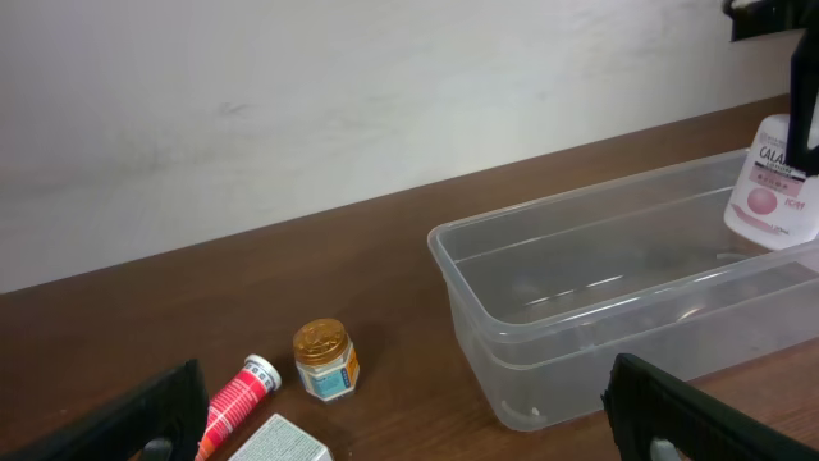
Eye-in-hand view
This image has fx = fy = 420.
To touch the red tube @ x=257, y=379, the robot must shift its gripper 114 mm left, 162 mm down and 157 mm forward.
Laterally, the white bottle lies away from the gripper tips by 289 mm right.
The lateral correction needed for the jar is to the left.
Moving straight along its axis, the tool tip reaches the level of the jar after 159 mm.
